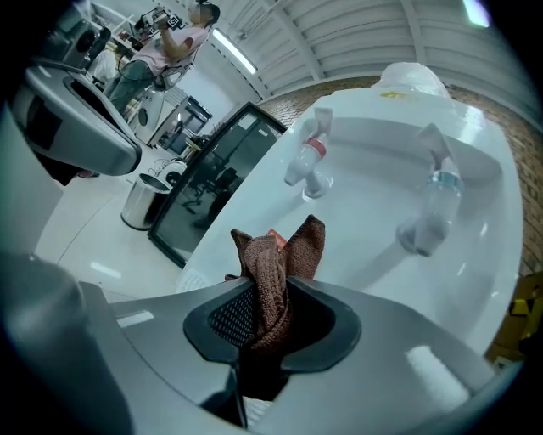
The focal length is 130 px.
- pixel (193, 275) distance from lens: 16 centimetres
- more remote of the cloth seen at (277, 276) and pixel (257, 212): pixel (257, 212)
- pixel (243, 161) or pixel (247, 258) nearer camera: pixel (247, 258)
